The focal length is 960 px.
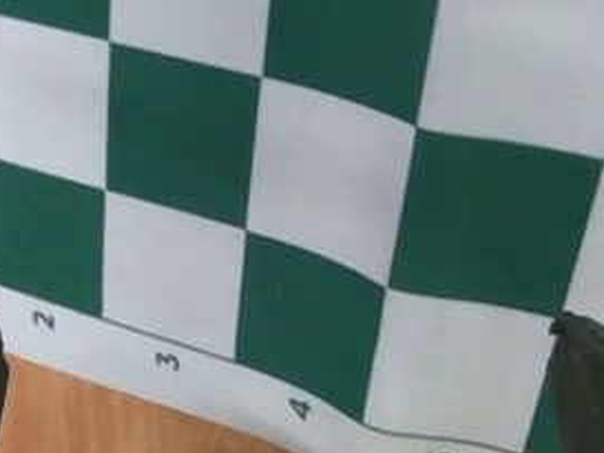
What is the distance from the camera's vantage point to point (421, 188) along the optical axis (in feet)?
0.659

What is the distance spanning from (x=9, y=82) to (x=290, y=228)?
0.077 meters

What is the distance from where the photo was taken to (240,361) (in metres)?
0.237

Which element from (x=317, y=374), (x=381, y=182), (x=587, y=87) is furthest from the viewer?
(x=317, y=374)

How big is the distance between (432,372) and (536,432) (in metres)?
0.027

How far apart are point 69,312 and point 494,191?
0.118 meters

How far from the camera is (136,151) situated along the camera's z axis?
223mm

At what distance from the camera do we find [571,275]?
197 millimetres

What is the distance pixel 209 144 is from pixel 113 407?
0.285 ft

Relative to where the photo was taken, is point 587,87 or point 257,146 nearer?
point 587,87

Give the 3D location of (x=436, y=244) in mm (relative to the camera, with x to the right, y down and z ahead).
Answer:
(29, 4, 205)

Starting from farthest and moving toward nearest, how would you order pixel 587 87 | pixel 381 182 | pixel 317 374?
1. pixel 317 374
2. pixel 381 182
3. pixel 587 87

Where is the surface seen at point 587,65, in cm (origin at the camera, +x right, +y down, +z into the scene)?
(5.3, -3.0, 18.0)

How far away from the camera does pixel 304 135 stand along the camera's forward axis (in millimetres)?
206

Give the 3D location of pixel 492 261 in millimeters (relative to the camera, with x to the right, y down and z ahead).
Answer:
(40, 7, 202)

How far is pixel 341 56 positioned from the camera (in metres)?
0.196

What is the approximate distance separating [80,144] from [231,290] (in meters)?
0.050

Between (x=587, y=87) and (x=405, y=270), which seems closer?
(x=587, y=87)

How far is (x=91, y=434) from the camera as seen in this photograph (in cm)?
26.8

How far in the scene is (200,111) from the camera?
0.213 metres

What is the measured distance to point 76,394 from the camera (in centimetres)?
26.4
